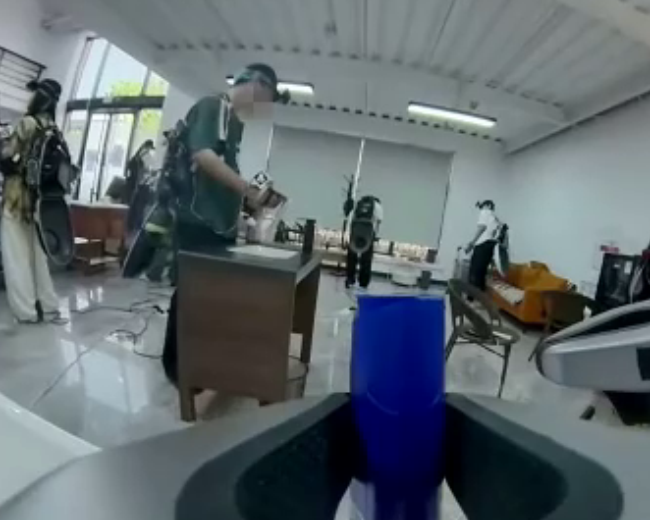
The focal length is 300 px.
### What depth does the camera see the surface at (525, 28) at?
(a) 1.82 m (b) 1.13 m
(a) 1.82 m

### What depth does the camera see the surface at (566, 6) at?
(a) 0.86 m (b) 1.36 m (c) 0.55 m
(b) 1.36 m

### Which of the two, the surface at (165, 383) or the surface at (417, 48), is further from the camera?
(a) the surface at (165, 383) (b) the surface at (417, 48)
(b) the surface at (417, 48)

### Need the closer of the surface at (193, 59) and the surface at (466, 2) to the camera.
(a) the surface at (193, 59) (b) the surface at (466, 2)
(b) the surface at (466, 2)

